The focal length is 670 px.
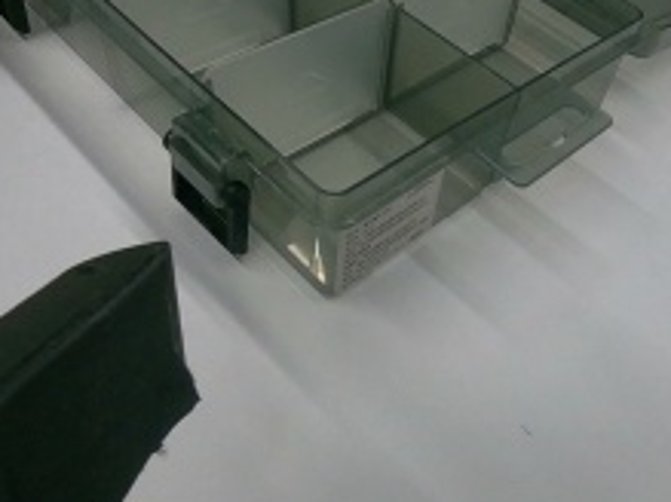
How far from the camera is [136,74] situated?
0.192 metres

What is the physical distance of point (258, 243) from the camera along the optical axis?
0.185 meters

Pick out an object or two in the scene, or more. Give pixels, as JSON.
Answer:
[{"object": "box", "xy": [304, 29]}]

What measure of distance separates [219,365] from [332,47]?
90 mm

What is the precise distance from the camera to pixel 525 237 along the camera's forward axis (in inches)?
7.47

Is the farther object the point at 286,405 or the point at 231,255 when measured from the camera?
the point at 231,255

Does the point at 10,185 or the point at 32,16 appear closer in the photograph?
the point at 10,185

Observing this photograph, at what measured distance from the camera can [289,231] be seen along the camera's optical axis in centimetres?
16.6

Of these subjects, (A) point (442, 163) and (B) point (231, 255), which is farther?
(B) point (231, 255)

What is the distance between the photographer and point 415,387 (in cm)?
16.1

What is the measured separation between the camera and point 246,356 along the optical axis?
0.542ft

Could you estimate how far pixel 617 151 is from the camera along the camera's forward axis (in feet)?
0.702

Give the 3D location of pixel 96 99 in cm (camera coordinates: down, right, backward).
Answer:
(-4.7, -7.2, -21.8)

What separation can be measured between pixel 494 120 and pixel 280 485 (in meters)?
0.098

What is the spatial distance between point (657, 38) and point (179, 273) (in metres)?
0.183

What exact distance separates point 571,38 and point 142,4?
0.137 m

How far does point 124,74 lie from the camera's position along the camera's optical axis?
0.201m

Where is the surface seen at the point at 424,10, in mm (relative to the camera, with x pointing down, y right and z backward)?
(-74, 27, -200)
